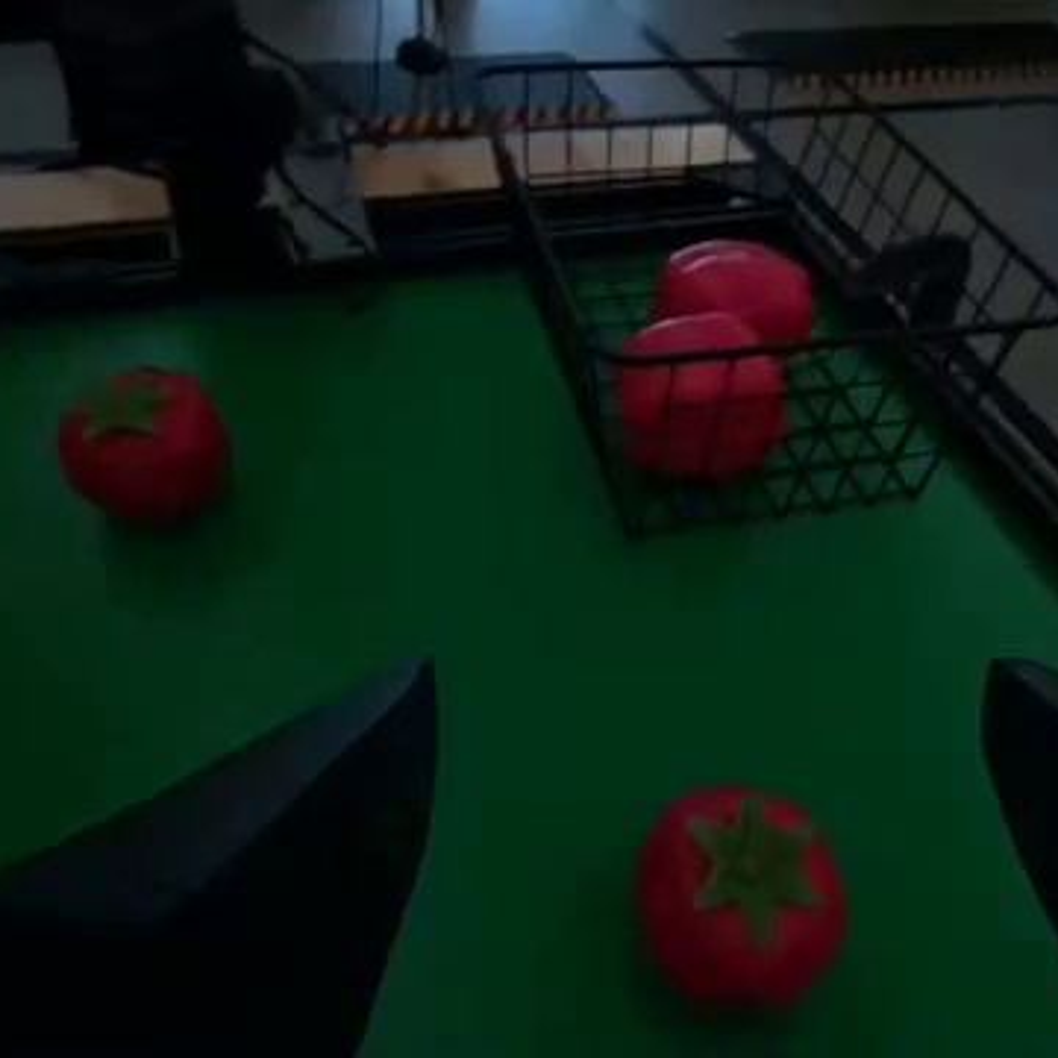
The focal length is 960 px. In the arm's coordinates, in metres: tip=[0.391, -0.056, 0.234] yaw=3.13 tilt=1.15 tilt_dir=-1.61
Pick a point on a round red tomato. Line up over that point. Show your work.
Round red tomato: pixel (736, 877)
Going straight down, the gripper lands: below the picture
Error right in the picture ≈ 0.032 m
Error up in the picture ≈ 0.064 m
Picture right, in the arm's axes = (cos(yaw), sin(yaw)) = (cos(3.13), sin(3.13)) = (-1.000, 0.012)
Picture up, in the arm's axes = (-sin(yaw), cos(yaw)) = (-0.012, -1.000)
Move = error right * picture right + error up * picture up = 0.032 * (-1.000, 0.012) + 0.064 * (-0.012, -1.000) = (-0.033, -0.064) m
Target = tip + move = (0.391, -0.056) + (-0.033, -0.064) = (0.358, -0.120) m
Length of the move = sqrt((-0.033)^2 + (-0.064)^2) = 0.072 m
Lined up before moving (within 0.02 m)? 0.072 >= 0.02, so no
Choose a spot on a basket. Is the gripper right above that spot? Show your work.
Basket: pixel (803, 445)
Going straight down, the gripper lands: below the picture
Error right in the picture ≈ 0.097 m
Error up in the picture ≈ 0.340 m
Picture right, in the arm's axes = (cos(yaw), sin(yaw)) = (cos(3.13), sin(3.13)) = (-1.000, 0.012)
Picture up, in the arm's axes = (-sin(yaw), cos(yaw)) = (-0.012, -1.000)
Move = error right * picture right + error up * picture up = 0.097 * (-1.000, 0.012) + 0.340 * (-0.012, -1.000) = (-0.101, -0.339) m
Target = tip + move = (0.391, -0.056) + (-0.101, -0.339) = (0.290, -0.395) m
Length of the move = sqrt((-0.101)^2 + (-0.339)^2) = 0.354 m
Lined up (within 0.02 m)? 0.354 >= 0.02, so no
